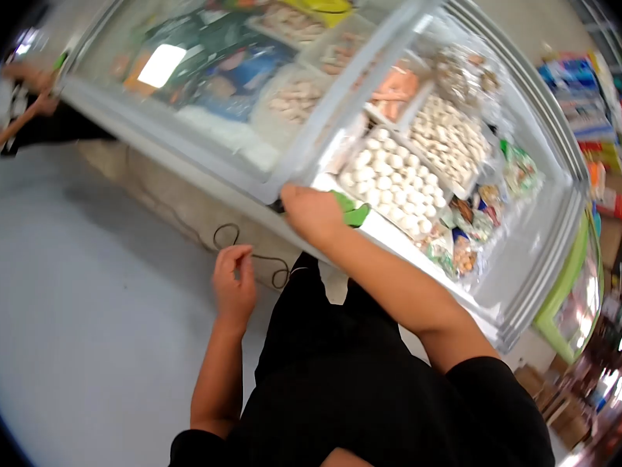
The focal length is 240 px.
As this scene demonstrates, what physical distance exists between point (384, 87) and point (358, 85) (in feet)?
0.58

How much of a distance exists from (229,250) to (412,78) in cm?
62.5

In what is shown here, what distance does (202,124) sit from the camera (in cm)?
49.3

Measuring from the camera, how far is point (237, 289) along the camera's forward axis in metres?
0.33

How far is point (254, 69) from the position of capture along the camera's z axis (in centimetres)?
51.9

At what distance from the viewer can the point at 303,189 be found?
372 millimetres

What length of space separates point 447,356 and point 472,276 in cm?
73.6

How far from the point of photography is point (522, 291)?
554 millimetres

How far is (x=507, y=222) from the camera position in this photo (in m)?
0.74

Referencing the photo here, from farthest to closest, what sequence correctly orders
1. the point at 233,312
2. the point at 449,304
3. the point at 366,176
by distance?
the point at 366,176 > the point at 233,312 > the point at 449,304

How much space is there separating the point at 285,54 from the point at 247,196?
0.45 metres

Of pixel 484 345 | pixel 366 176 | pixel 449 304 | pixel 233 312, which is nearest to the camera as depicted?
pixel 484 345

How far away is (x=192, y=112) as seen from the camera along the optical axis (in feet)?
1.63

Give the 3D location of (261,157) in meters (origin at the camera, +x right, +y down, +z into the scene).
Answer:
(-0.101, -0.156, 0.467)

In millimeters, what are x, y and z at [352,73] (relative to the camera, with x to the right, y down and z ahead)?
(74, -297, 366)

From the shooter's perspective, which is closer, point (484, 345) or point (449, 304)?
point (484, 345)

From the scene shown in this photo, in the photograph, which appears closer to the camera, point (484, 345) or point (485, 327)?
point (484, 345)

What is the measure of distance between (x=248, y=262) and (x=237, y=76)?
1.647ft

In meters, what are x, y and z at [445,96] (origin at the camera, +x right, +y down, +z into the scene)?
(0.354, -0.372, 0.487)

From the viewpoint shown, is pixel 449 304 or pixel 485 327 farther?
pixel 485 327

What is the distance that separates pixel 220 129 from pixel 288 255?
91.2 cm

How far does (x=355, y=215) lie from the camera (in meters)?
0.40

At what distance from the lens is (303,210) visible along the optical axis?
35.7cm
